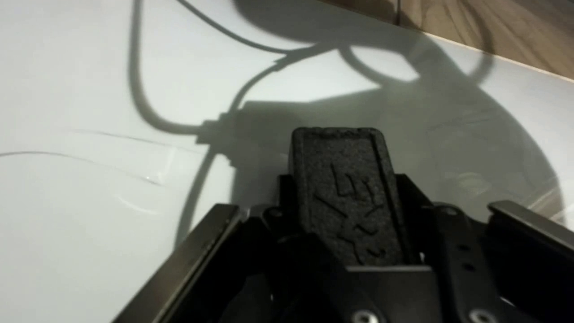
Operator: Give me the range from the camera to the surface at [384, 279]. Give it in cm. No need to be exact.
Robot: 9
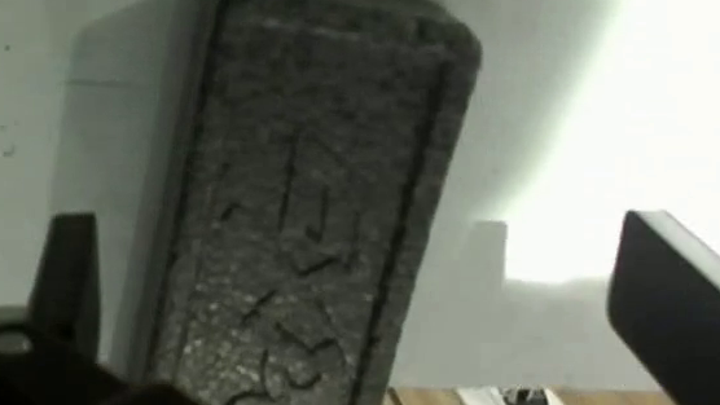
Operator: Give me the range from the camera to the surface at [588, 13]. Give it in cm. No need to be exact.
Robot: 22
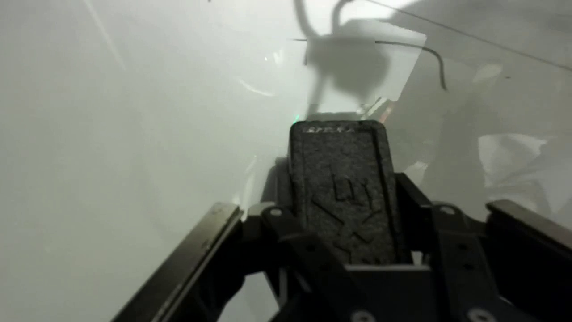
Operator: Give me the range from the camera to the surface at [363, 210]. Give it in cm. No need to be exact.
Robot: 14
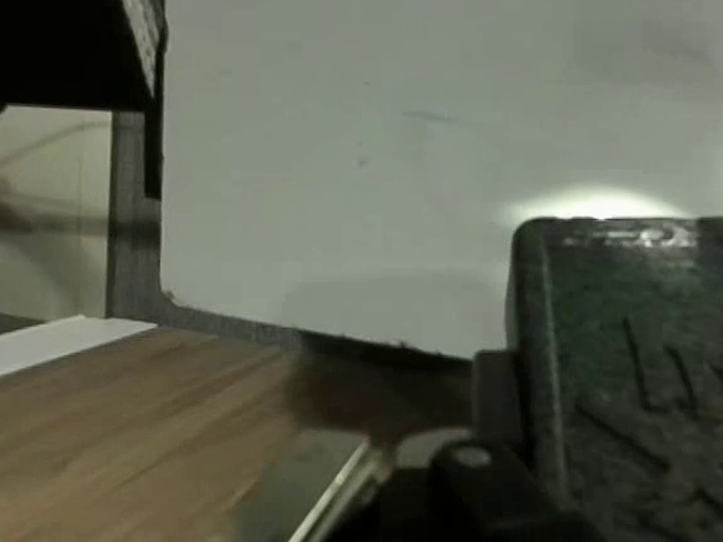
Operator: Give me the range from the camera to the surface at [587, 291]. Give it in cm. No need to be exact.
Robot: 16
